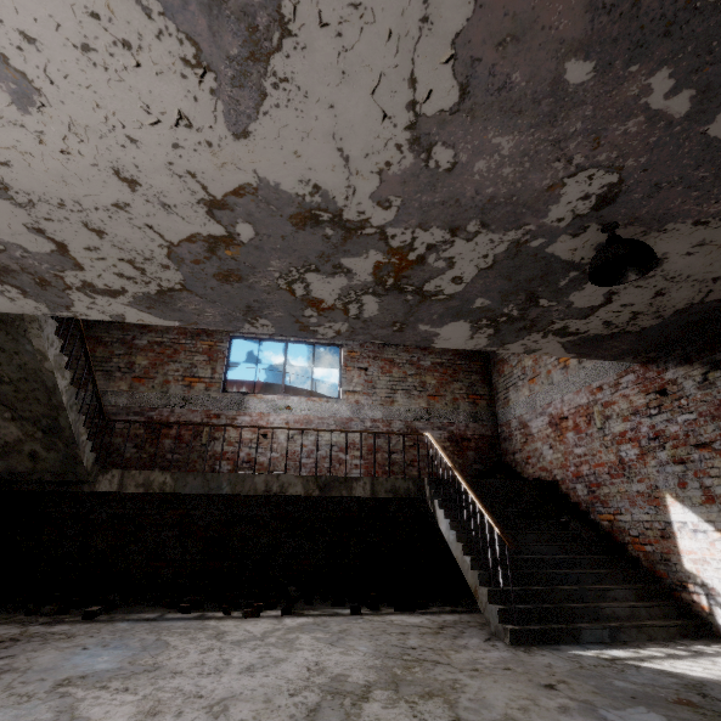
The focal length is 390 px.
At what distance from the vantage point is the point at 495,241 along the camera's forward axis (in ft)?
10.1

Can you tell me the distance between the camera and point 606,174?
247 centimetres

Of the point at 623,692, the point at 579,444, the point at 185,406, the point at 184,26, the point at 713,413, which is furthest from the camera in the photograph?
the point at 185,406

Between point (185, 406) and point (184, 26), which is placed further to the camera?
point (185, 406)

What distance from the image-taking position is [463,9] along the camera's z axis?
1669 millimetres

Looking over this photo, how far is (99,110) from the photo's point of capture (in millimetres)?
2097

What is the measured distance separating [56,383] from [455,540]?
553cm

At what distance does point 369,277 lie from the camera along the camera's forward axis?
11.7 feet

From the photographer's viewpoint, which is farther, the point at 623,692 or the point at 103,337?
the point at 103,337

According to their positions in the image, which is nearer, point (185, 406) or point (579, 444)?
point (579, 444)

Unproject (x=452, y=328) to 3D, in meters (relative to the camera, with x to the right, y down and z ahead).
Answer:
(1.07, -0.37, 4.51)

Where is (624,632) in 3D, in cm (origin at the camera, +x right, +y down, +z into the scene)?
(278, 287, 413)

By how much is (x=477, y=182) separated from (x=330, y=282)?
158 centimetres

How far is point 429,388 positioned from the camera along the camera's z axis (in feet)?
30.1

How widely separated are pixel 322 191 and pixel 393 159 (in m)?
0.52

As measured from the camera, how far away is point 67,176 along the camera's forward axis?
8.27ft

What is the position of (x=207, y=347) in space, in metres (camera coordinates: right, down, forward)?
(-3.40, -0.30, 8.61)

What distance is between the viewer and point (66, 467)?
5644 mm

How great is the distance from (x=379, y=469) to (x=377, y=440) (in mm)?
616

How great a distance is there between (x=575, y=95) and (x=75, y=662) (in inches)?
215

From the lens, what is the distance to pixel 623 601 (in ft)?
15.1

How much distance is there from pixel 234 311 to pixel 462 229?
251cm

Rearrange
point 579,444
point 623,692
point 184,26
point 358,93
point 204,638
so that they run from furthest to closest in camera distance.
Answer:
point 579,444 > point 204,638 > point 623,692 > point 358,93 > point 184,26
